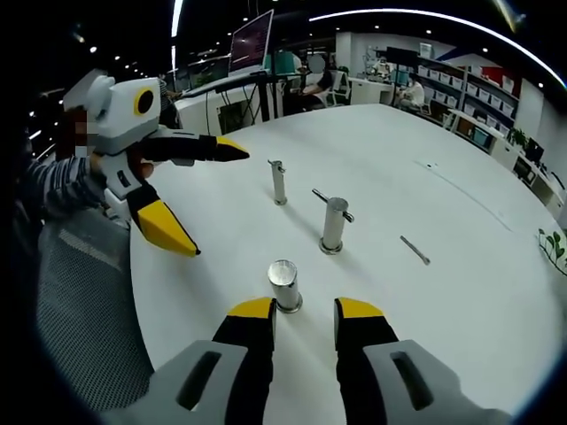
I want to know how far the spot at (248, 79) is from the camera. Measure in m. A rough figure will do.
0.46 metres
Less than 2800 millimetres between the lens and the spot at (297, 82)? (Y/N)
Y
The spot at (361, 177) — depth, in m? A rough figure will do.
0.31 metres
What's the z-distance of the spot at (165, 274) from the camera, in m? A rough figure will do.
0.18 metres
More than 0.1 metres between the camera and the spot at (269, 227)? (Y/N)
Y
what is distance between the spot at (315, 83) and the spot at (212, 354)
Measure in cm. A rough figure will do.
252 centimetres
